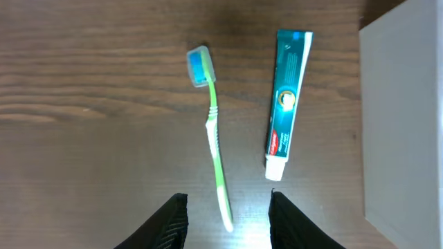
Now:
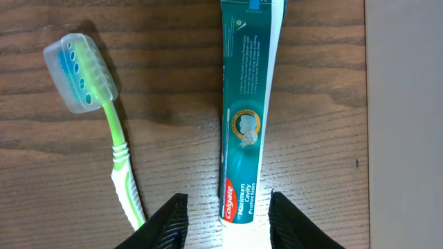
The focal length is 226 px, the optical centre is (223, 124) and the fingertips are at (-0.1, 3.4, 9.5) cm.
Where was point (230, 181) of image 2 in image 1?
[275, 131]
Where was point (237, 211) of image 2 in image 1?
[277, 149]
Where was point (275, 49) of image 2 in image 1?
[305, 60]
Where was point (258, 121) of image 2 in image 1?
[293, 98]
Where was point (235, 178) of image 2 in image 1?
[278, 129]
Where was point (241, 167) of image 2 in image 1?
[282, 123]
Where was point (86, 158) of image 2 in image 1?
[192, 115]
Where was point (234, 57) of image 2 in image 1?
[282, 63]
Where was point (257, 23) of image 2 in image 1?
[296, 47]
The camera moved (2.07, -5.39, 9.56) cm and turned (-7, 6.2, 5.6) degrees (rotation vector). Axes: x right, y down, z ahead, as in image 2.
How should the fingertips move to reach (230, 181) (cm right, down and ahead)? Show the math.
In image 1: (275, 131)
Lens distortion: small
Without the rotation = (275, 131) rotated by (7, -6.2, -5.6) degrees = (249, 100)
Disparity in y = 100 - 181 = -81 px
Pixels from centre = 100 - 124 = -24 px
Depth = (focal length · move down - pixels from centre · move ahead) / disparity = (226 · (-5.39) - (-24) · 9.56) / (-81) = (-1218.14 - (-229.44)) / (-81) = -988.7 / (-81) = 12.2 cm
Right of the camera = (x - centre x) · depth / focal length = (230 - 223) · 12.2 / 226 = 0.4 cm
Down from the camera = (y - centre y) · depth / focal length = (181 - 124) · 12.2 / 226 = 3.1 cm
Offset = (right, down, depth) - fingertips = (0.4, 3.1, 12.2) - (-0.1, 3.4, 9.5) = (0.5, -0.3, 2.7) cm
Between the fingers? no
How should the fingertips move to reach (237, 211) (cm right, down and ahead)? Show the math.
In image 1: (277, 149)
Lens distortion: small
Without the rotation = (277, 149) rotated by (7, -6.2, -5.6) degrees = (252, 117)
Disparity in y = 117 - 211 = -94 px
Pixels from centre = 117 - 124 = -7 px
Depth = (focal length · move down - pixels from centre · move ahead) / disparity = (226 · (-5.39) - (-7) · 9.56) / (-94) = (-1218.14 - (-66.92)) / (-94) = -1151.22 / (-94) = 12.2 cm
Right of the camera = (x - centre x) · depth / focal length = (237 - 223) · 12.2 / 226 = 0.8 cm
Down from the camera = (y - centre y) · depth / focal length = (211 - 124) · 12.2 / 226 = 4.7 cm
Offset = (right, down, depth) - fingertips = (0.8, 4.7, 12.2) - (-0.1, 3.4, 9.5) = (0.9, 1.3, 2.7) cm
Between the fingers? no
